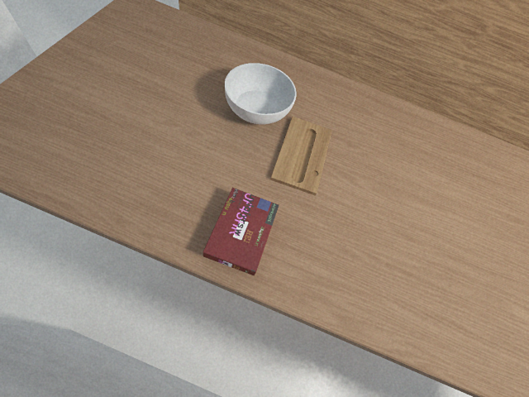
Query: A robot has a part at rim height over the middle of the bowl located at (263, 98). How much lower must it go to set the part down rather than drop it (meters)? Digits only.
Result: 0.047
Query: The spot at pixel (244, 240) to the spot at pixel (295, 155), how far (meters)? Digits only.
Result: 0.199
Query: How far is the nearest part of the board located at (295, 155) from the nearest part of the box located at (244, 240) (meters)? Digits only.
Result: 0.055
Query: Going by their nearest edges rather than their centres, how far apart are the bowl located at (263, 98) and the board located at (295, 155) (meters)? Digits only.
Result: 0.018
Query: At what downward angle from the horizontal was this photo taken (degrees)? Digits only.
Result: 61
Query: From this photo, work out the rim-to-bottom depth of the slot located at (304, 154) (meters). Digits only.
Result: 0.007
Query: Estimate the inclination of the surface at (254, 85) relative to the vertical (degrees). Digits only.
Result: 45
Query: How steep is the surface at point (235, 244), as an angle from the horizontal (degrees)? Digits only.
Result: 0
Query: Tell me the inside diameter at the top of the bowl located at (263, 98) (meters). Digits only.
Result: 0.131
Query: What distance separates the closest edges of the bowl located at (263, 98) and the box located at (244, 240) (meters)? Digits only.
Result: 0.141
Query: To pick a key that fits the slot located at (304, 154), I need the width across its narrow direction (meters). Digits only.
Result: 0.023
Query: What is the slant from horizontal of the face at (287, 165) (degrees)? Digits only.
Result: 0
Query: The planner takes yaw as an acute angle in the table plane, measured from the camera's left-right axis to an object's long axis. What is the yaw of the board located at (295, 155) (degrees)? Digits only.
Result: 73
